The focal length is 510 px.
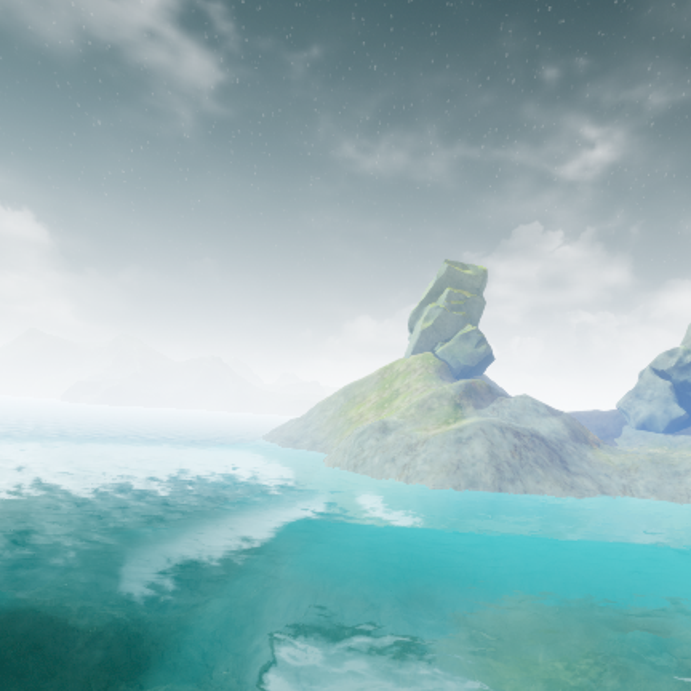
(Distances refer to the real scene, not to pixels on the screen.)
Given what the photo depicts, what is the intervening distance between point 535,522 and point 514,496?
290 centimetres

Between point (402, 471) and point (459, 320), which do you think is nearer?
point (402, 471)

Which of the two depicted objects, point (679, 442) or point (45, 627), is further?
point (679, 442)

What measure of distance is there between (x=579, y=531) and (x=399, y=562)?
1033 centimetres

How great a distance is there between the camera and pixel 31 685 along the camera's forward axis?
19.1 metres

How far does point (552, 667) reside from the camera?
64.8 ft

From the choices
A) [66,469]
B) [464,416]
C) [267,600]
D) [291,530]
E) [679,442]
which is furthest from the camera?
[66,469]

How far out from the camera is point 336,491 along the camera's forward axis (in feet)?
121

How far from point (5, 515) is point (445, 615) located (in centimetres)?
4191

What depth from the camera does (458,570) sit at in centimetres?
2591

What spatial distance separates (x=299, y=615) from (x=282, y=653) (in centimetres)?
184

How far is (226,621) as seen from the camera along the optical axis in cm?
2556

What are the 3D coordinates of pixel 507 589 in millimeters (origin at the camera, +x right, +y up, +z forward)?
(8180, -12320, 24167)

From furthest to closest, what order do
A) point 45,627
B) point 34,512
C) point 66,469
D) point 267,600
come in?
1. point 66,469
2. point 34,512
3. point 267,600
4. point 45,627

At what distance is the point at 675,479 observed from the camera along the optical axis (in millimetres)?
33790

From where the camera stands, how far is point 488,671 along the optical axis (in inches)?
805

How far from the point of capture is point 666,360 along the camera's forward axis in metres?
62.0

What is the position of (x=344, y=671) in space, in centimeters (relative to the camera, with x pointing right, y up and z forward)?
(-1, -1431, 2103)

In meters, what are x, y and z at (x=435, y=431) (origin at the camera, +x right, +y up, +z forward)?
(7.04, -6.79, 38.62)

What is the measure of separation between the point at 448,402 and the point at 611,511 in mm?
15663

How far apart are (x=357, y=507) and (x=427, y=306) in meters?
40.4

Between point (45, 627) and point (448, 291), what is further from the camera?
point (448, 291)

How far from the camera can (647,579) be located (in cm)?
2374
